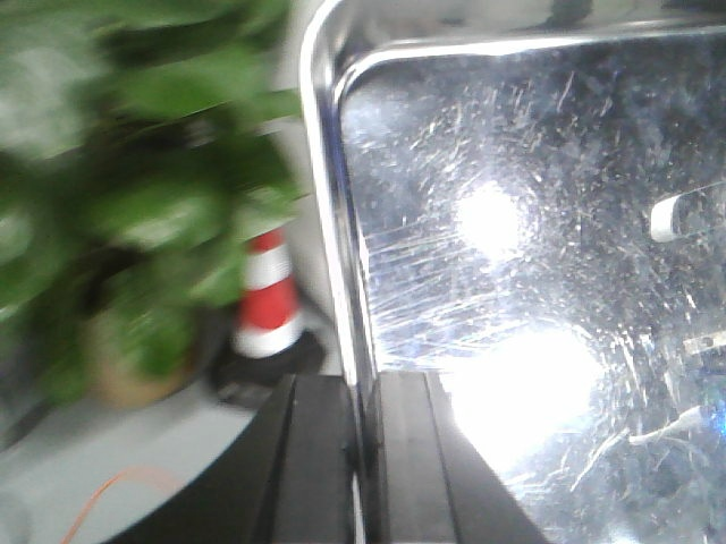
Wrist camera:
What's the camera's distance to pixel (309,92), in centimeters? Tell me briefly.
The estimated depth of pixel (309,92) from the camera is 14.6 cm.
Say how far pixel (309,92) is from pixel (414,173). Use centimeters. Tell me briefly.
distance from pixel (309,92) to pixel (414,173) is roughly 3.6 cm
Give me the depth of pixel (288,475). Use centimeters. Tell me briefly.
From where the picture was taken, pixel (288,475) is about 7.9 cm away.
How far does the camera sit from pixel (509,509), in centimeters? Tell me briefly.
Pixel (509,509) has a depth from the camera of 7.2 cm.
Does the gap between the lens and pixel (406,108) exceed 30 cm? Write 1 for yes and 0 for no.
0
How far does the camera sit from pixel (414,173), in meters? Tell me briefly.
The camera sees pixel (414,173) at a depth of 0.154 m.
